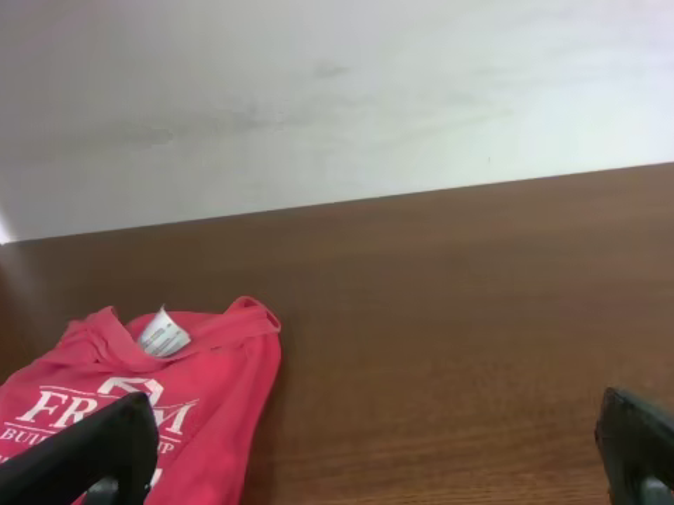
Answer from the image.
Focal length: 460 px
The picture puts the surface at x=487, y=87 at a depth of 21.3 inches.
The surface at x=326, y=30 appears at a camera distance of 20.6 inches.
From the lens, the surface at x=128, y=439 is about 3.5 inches away.
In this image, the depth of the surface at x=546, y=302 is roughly 14.7 inches.
